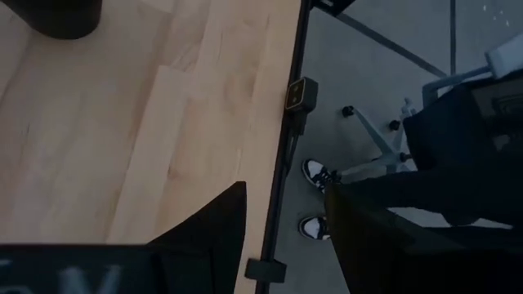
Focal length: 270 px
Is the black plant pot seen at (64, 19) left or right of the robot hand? Easy: left.
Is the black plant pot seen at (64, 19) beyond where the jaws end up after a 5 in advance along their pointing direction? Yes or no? yes
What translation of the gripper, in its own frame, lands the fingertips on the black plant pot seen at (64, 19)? It's 8.1 in left, 3.5 in up and 7.4 in forward in the gripper's frame.
